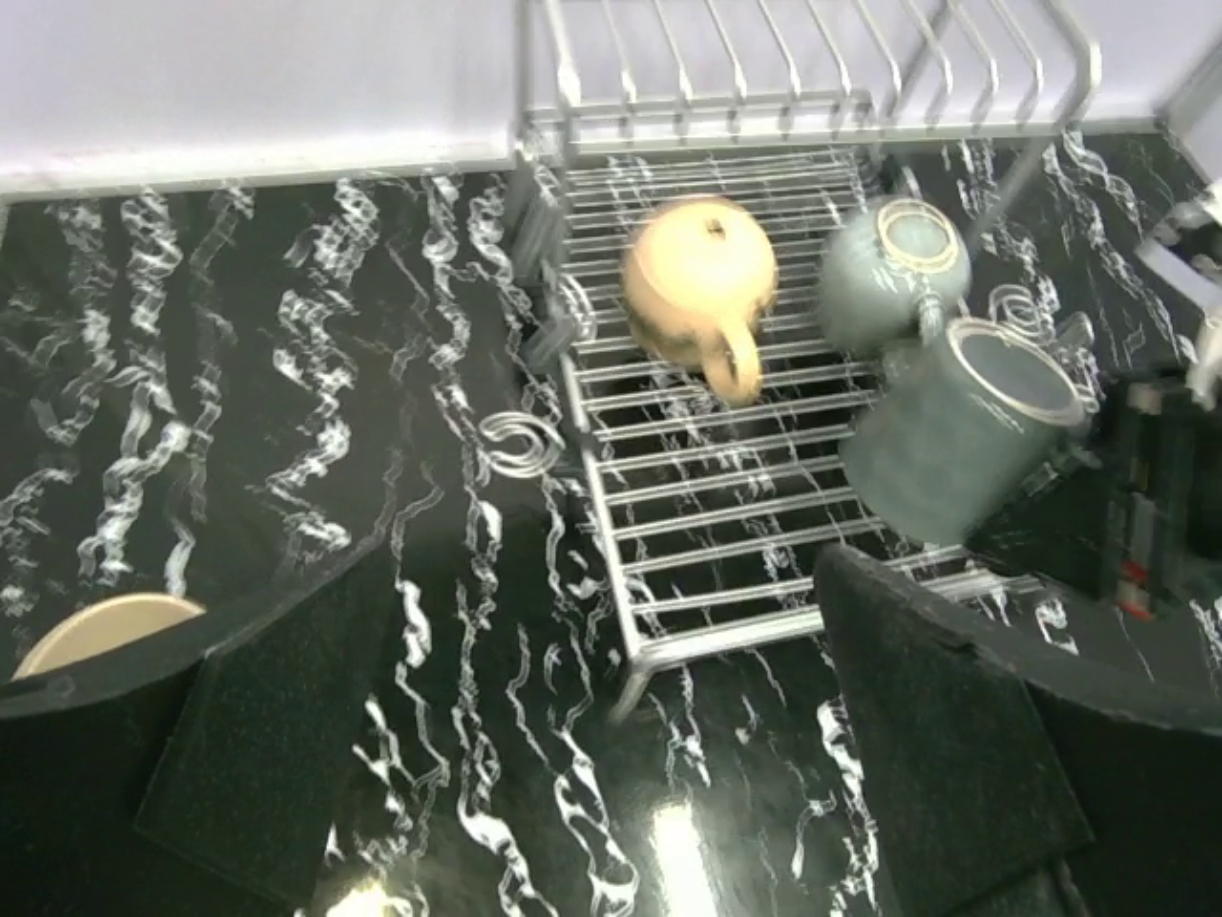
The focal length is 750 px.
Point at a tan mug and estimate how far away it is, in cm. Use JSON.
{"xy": [701, 262], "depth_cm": 45.1}
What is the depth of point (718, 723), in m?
0.451
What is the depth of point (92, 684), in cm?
7.3
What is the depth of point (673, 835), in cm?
42.0
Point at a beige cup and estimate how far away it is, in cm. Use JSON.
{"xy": [117, 621], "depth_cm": 32.8}
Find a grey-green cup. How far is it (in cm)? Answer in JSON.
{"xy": [982, 409], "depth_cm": 33.4}
